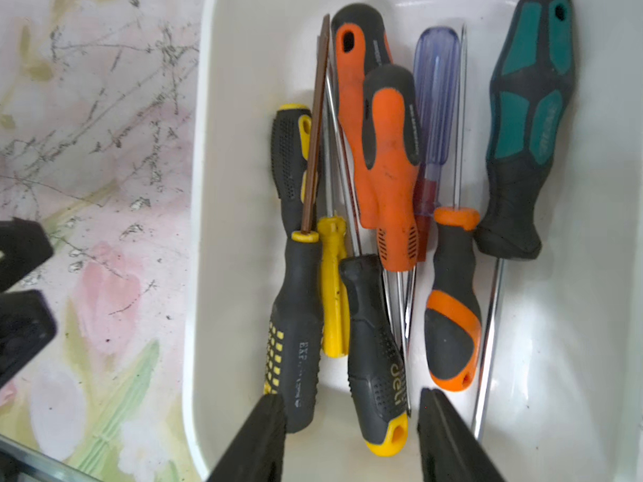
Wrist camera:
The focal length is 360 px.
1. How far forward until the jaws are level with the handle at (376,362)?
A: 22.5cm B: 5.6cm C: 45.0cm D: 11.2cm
B
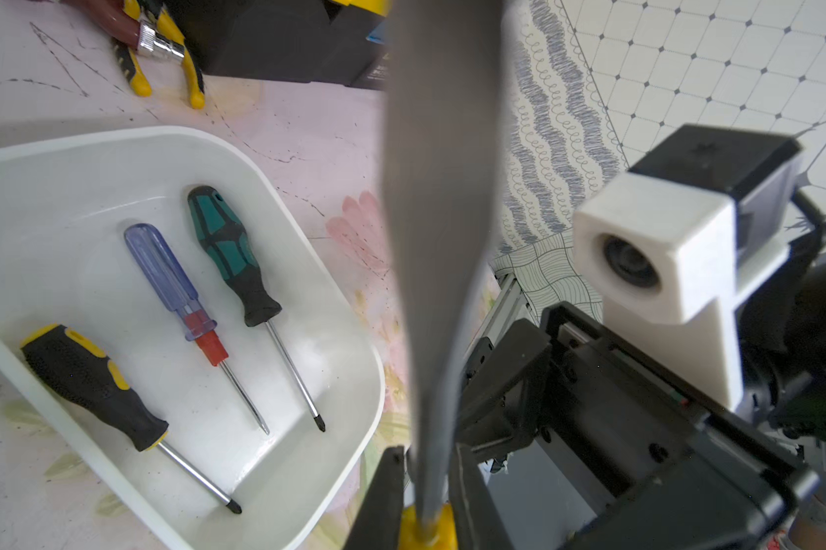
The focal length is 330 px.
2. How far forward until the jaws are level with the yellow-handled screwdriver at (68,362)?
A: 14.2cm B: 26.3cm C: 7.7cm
C
